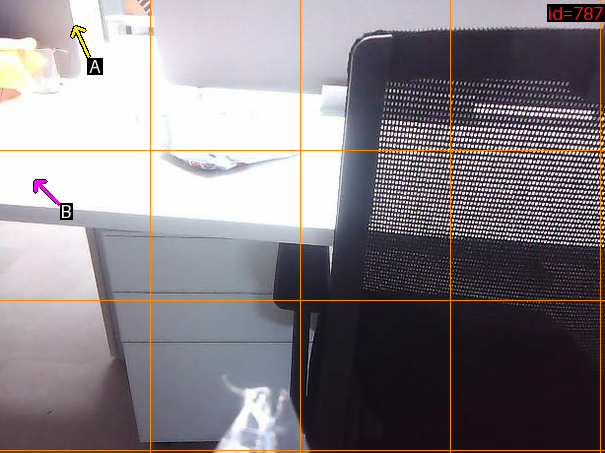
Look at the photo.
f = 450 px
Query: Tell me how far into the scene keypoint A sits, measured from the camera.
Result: 1.23 meters
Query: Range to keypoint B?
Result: 0.66 meters
